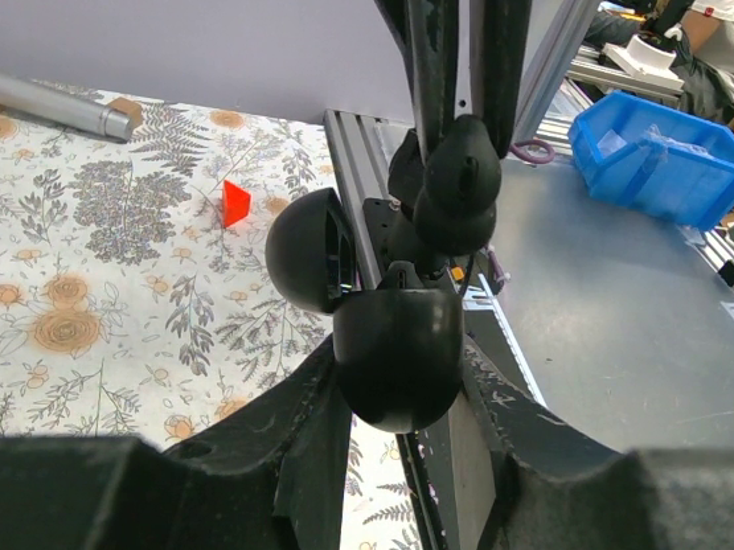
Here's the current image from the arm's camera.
Comparing the bud located at column 463, row 171 and point column 216, row 25, the more distant object is point column 216, row 25.
Comparing point column 382, row 434 with the black charging case located at column 397, row 351, the object at greater depth is point column 382, row 434.
Along the optical axis, point column 35, row 120 is offset behind point column 281, row 463 by 53.5 cm.
